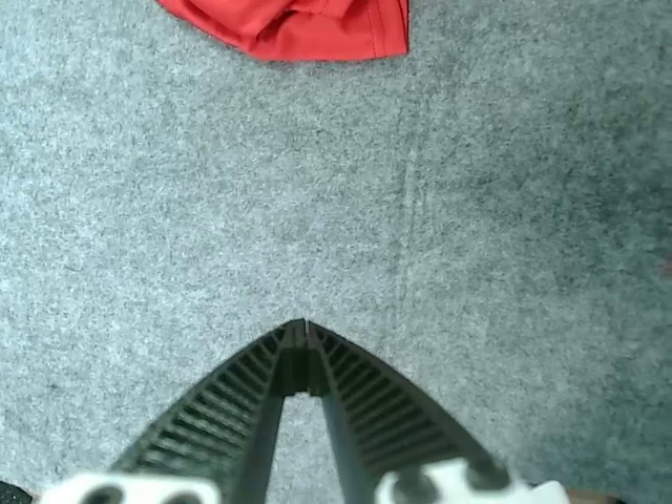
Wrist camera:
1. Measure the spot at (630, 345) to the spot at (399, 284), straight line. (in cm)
11.4 cm
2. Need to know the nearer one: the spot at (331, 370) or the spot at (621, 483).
The spot at (331, 370)
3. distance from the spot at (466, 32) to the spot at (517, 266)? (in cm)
12.3 cm
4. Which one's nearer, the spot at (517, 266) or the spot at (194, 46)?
The spot at (517, 266)
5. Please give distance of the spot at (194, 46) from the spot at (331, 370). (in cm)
24.6 cm
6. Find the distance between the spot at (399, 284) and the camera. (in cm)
25.7 cm
